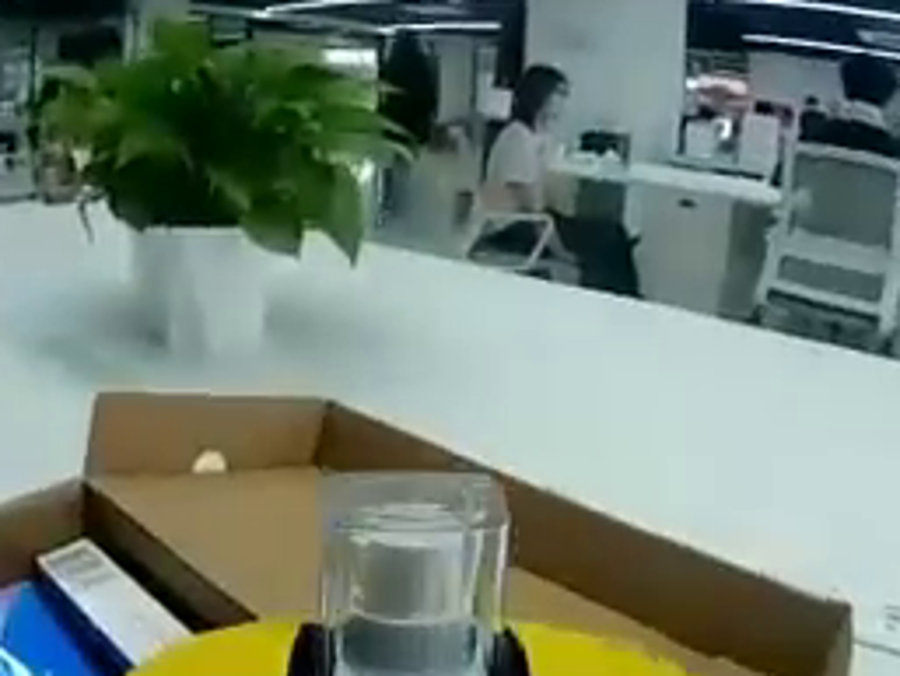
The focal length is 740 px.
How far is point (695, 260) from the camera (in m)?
2.940
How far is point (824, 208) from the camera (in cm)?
208.9
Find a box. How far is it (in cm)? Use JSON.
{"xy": [225, 548], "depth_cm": 27.8}
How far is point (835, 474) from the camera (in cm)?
51.6
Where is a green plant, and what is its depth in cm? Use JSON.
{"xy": [194, 131], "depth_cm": 66.1}
